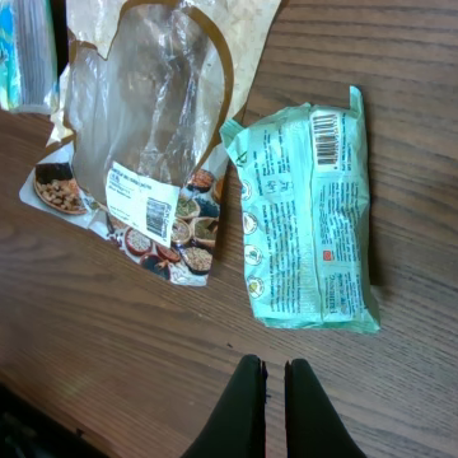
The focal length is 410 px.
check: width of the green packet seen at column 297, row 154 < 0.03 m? no
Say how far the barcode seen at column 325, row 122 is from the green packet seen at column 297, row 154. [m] 0.021 m
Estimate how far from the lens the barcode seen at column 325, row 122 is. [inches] 7.9 in
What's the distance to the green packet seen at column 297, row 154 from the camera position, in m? 0.209 m
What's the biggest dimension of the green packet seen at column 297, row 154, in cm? 11.8 cm
